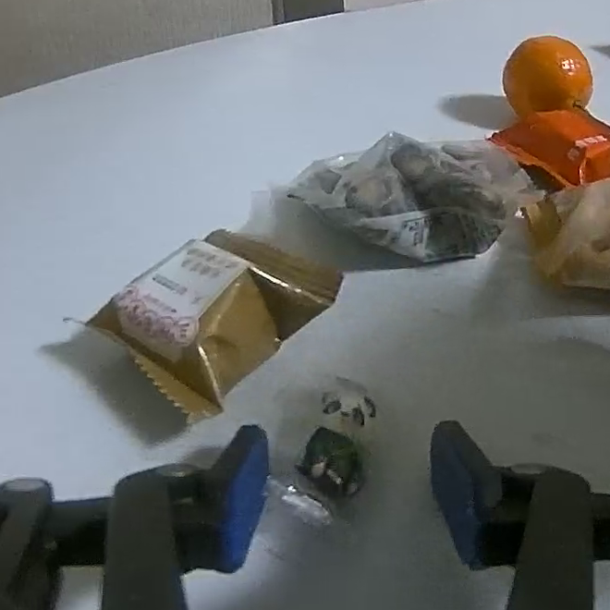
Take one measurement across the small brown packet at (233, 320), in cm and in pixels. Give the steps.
Physical size ≈ 4.1 cm
Edges: (172, 255), (269, 357)
Size in pixels = sqrt((269 - 172)^2 + (357 - 255)^2) = 141 px
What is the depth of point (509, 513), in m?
0.099
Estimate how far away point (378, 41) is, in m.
0.425
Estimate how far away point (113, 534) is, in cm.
8.3
